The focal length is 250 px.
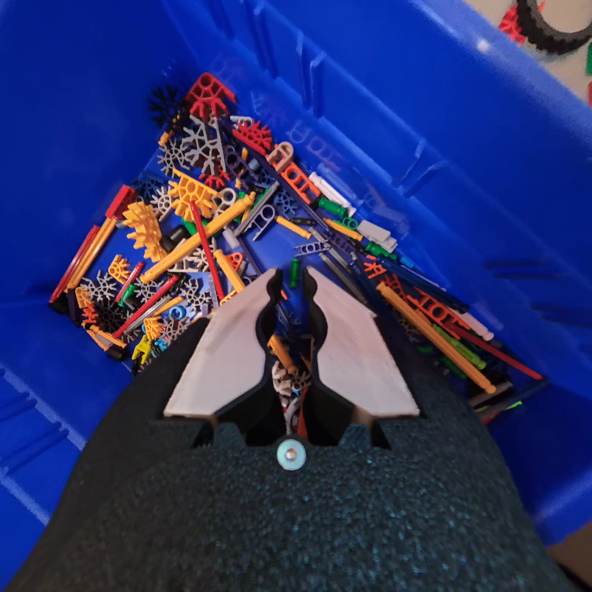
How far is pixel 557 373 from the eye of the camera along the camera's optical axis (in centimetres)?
12.2

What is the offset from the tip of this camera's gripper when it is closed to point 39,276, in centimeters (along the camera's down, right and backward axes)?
(0.3, -16.4, -0.7)

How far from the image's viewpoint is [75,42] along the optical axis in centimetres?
9.9

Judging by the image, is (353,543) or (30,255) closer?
(353,543)

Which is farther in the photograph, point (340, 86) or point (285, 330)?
point (285, 330)

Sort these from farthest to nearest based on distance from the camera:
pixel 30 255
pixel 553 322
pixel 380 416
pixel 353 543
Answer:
1. pixel 30 255
2. pixel 553 322
3. pixel 380 416
4. pixel 353 543

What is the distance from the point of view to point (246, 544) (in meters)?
0.040

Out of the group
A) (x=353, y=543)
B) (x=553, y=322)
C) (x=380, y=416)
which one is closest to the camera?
(x=353, y=543)

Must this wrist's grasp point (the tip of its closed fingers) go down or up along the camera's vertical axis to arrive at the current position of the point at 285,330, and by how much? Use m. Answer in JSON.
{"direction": "down", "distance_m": 0.037}

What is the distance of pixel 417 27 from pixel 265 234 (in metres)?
0.114

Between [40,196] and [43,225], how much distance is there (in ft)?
0.062

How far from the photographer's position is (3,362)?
13.3 centimetres

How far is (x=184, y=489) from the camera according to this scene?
0.152 feet

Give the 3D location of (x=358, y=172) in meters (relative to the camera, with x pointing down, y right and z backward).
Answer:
(-0.054, 0.027, -0.109)

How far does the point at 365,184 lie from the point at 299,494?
11.4 centimetres

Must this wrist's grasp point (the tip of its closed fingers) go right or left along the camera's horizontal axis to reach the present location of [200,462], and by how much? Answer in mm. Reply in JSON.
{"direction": "left", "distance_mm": 19}

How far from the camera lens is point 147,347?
0.168m

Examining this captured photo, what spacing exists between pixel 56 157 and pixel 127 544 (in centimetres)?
16.2

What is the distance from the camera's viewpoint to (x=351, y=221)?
14.6 cm

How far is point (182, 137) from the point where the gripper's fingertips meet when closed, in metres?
0.106

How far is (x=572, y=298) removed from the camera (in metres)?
0.076

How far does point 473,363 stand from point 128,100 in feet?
0.755

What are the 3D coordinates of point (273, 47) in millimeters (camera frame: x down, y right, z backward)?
(-85, -8, -85)

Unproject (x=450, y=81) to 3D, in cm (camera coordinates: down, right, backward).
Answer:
(-4.6, 3.3, -5.3)

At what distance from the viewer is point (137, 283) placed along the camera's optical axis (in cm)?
16.6

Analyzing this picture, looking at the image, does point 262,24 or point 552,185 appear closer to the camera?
point 552,185

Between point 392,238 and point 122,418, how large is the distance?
0.133m
